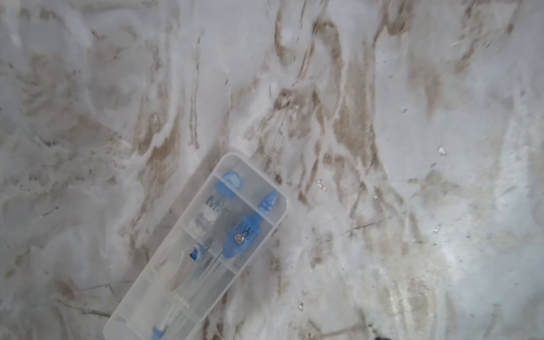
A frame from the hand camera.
How far is the spot at column 287, row 222 from me, looking through this camera in centimetres?
Answer:
15.2 centimeters
The spot at column 226, row 89 is how far from the camera in centimetres?
Answer:
15.3 centimeters
How much is the distance from the spot at column 273, row 20 to the spot at column 189, row 97 in centimetres?
Answer:
5.7 centimeters
The spot at column 273, row 20 is how far from the camera in centimetres?
Answer:
15.1 centimeters
Quick one: depth of the spot at column 35, row 194 in centimetres?
Answer:
16.3 centimeters
distance from the spot at column 123, row 266 to the spot at column 260, row 272 in centimetres?
Answer:
8.5 centimeters
